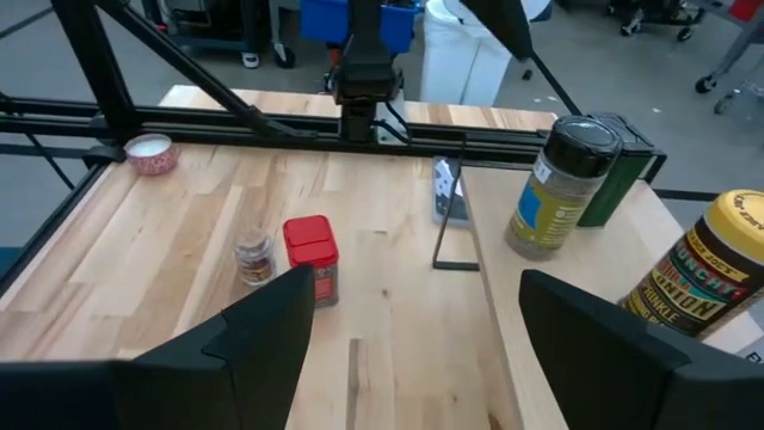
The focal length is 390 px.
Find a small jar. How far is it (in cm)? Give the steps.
Location: (253, 249)
Edge pixels: (236, 260), (273, 256)
Size in pixels = √((273 - 236)² + (260 - 256)²) = 37 px
Physical size ≈ 3.8 cm
Distance = focal length · physical size / size in pixels = 390 · 3.8 / 37 = 40.1 cm
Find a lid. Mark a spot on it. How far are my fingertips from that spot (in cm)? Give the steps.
Where the fingertips would meet: pixel (421, 284), depth ≈ 10.9 cm
Lid: pixel (581, 149), depth ≈ 23.7 cm
Forward = object depth - fingertip depth = 23.7 - 10.9 = 12.8 cm
Right of the fingertips ≈ 11.1 cm
Down from the fingertips ≈ -6.1 cm
Straight-line distance = √(forward² + right² + down²) = √(12.8² + 11.1² + (-6.1)²) = 18.0 cm
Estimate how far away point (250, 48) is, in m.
2.34
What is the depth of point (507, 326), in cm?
26.1
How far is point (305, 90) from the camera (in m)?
2.29
